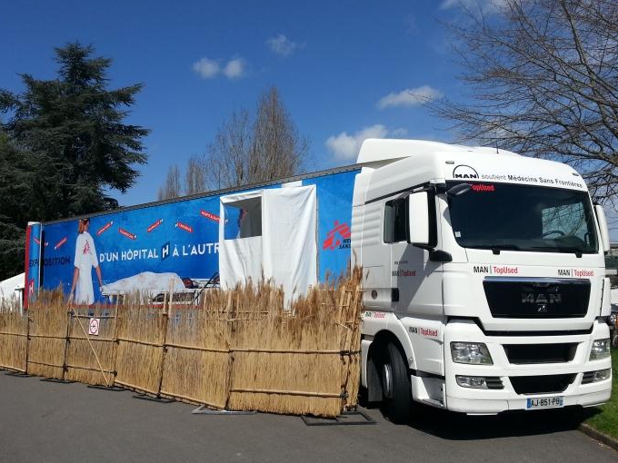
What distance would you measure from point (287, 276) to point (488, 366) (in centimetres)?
446

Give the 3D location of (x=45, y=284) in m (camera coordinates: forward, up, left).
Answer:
(17.24, -1.55, 7.68)

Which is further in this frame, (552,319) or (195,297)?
(195,297)

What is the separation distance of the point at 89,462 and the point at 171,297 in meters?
3.54

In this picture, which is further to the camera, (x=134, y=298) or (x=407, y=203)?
(x=134, y=298)

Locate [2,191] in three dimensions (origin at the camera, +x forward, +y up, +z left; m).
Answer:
(30.32, 2.08, 15.76)

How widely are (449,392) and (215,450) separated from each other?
2.52 meters

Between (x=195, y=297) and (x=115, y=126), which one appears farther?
(x=115, y=126)

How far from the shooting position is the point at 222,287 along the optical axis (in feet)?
36.4

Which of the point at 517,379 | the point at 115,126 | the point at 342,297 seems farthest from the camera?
the point at 115,126

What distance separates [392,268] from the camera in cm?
751

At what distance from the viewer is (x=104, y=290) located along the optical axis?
49.0 feet

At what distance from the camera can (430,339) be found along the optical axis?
646cm

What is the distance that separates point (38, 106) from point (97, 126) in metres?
3.91

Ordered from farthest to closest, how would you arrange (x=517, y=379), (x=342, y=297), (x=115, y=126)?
(x=115, y=126) → (x=342, y=297) → (x=517, y=379)

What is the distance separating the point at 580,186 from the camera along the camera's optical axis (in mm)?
7260

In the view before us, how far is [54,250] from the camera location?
1693cm

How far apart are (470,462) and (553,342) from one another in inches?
64.2

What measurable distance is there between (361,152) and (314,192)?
1107 millimetres

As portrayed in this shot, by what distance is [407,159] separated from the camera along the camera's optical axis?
7.49m

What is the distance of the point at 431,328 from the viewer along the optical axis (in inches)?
255

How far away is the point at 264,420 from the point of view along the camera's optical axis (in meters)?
7.54

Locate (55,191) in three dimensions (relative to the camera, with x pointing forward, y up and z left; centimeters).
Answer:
(3021, 207, 1295)
